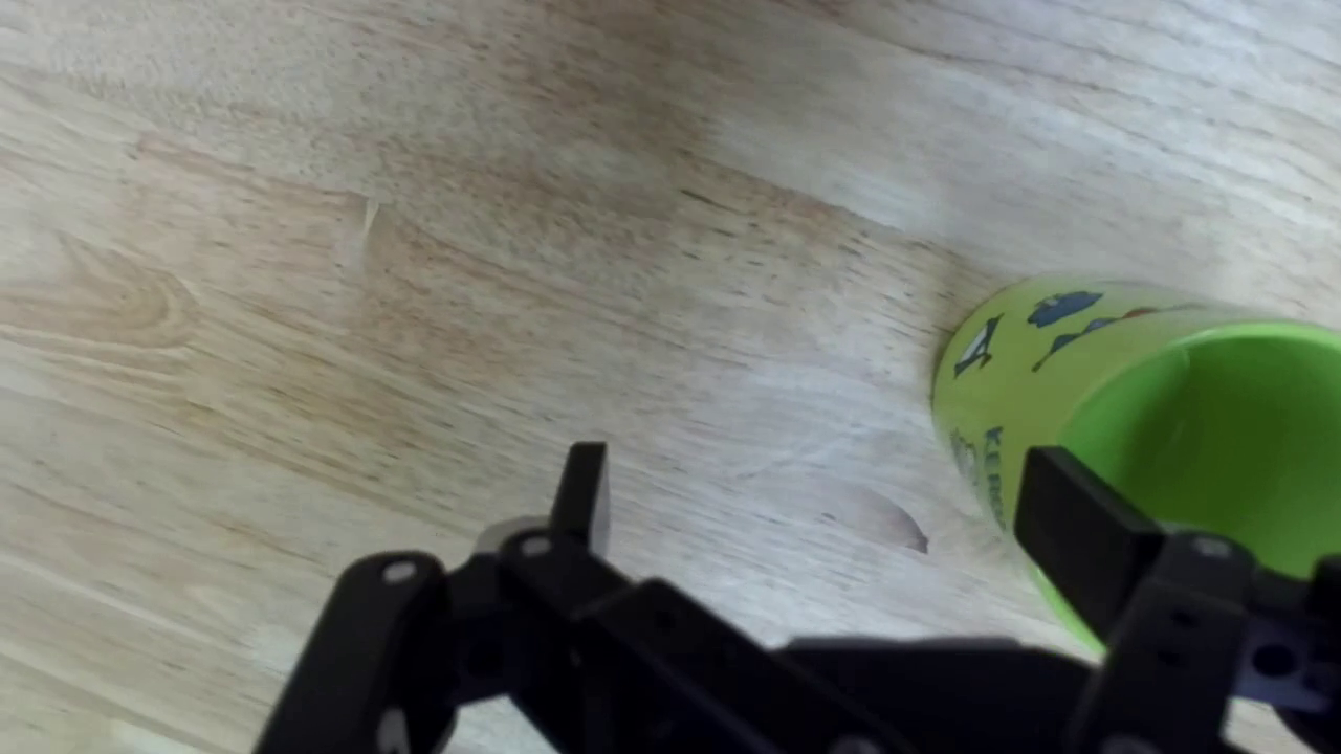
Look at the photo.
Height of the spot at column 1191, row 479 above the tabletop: 0.9 inches
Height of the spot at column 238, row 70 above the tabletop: 0.0 inches
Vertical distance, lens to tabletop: 10.2 inches
